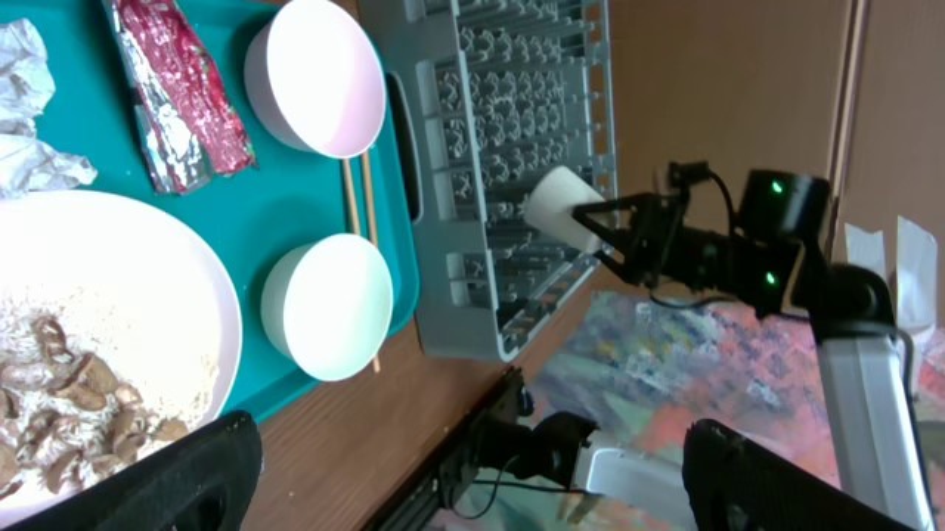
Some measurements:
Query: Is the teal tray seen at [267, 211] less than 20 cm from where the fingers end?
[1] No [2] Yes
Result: 1
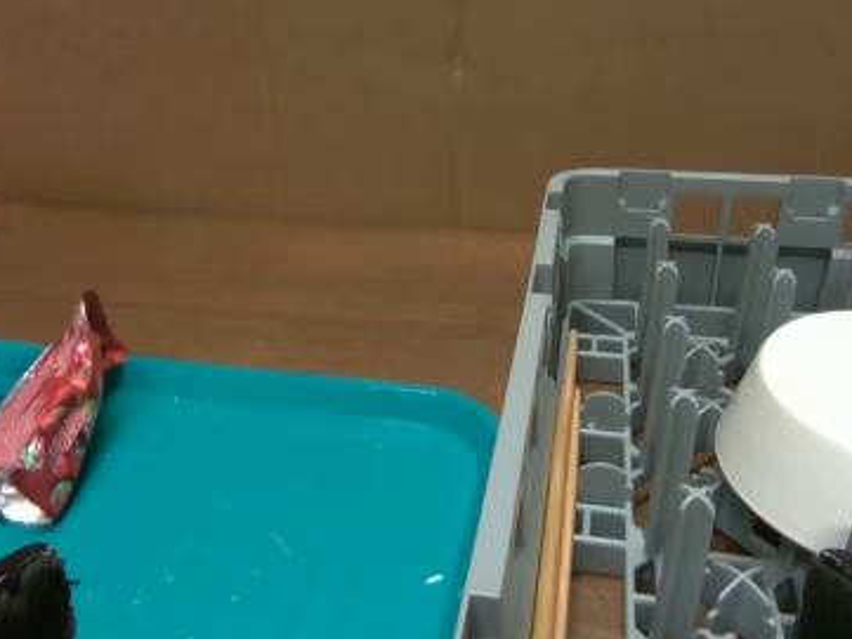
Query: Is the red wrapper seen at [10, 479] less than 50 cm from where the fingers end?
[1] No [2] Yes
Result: 2
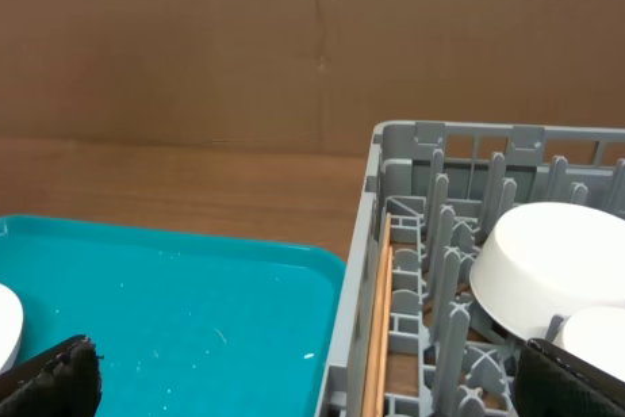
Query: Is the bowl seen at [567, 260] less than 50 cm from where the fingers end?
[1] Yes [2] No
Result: 1
